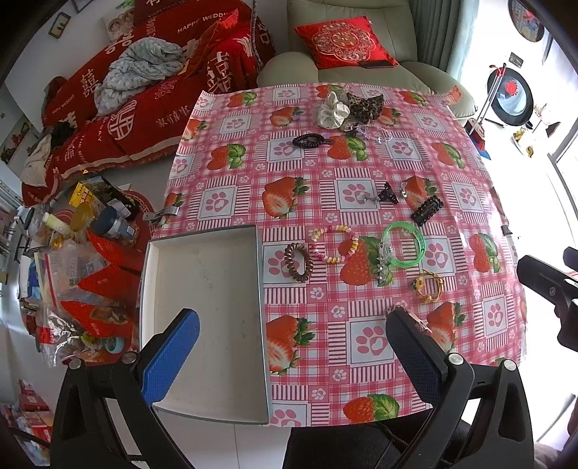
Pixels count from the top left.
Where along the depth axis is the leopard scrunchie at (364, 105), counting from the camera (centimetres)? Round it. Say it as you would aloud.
Forty-three centimetres.
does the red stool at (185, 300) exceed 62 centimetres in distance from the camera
Not in the image.
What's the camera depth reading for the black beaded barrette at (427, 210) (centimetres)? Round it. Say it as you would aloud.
Thirty-four centimetres.
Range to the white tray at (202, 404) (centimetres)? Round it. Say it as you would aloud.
Twenty-six centimetres.
